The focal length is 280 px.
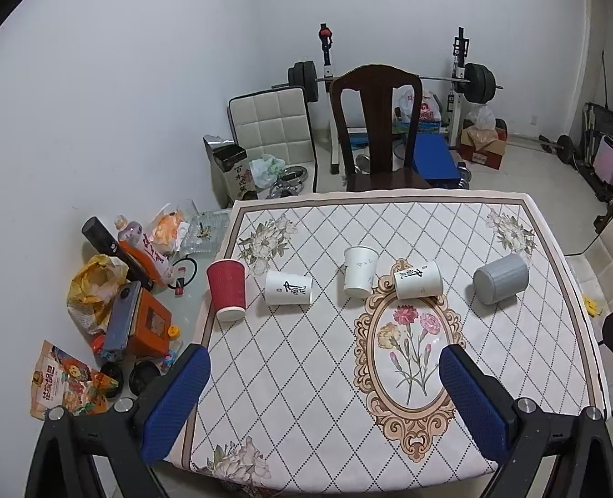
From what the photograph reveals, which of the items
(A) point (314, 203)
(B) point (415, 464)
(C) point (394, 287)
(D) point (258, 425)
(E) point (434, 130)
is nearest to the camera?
(B) point (415, 464)

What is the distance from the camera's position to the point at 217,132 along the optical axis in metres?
1.18

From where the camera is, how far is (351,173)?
4.357ft

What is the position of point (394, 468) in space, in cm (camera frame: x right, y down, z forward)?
(13.3, 34.6, 32.3)

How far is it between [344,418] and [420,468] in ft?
0.52

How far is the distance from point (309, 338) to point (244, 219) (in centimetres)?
38.9

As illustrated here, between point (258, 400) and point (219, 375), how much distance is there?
0.310ft

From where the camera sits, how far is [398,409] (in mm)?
389

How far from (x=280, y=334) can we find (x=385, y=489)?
34.6cm

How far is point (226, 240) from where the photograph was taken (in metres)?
0.71

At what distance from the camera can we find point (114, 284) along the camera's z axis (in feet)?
1.66

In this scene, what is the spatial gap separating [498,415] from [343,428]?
405mm

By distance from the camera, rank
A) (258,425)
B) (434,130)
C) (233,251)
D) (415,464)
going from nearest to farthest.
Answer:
(415,464) < (258,425) < (233,251) < (434,130)

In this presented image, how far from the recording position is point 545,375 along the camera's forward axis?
34.5 centimetres

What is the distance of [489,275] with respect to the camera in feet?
1.43

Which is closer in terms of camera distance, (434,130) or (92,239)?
(92,239)

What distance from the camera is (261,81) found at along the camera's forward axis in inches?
68.09

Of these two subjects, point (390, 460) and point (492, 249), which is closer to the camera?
point (390, 460)

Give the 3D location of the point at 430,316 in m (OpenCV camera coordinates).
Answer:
(0.237, 0.127, 0.485)

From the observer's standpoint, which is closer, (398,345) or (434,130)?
(398,345)

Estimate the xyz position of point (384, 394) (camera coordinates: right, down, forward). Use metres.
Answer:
(0.128, 0.245, 0.411)

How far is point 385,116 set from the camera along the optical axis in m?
1.11

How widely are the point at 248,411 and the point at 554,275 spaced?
2.410ft
